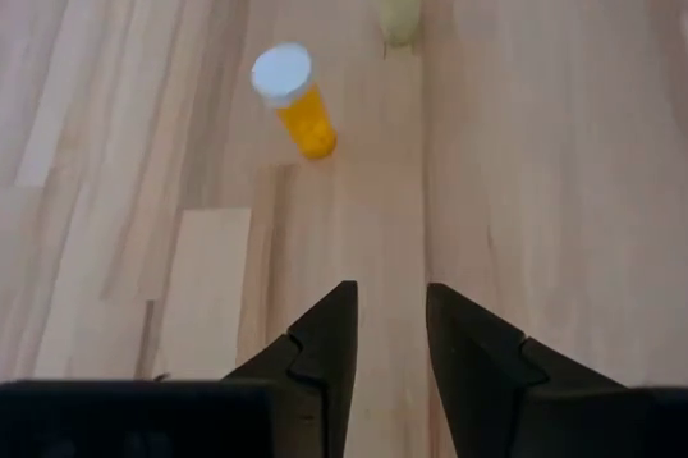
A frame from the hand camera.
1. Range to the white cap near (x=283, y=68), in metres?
Its depth is about 0.180 metres.
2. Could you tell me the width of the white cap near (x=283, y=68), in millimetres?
The white cap near (x=283, y=68): about 27 millimetres.
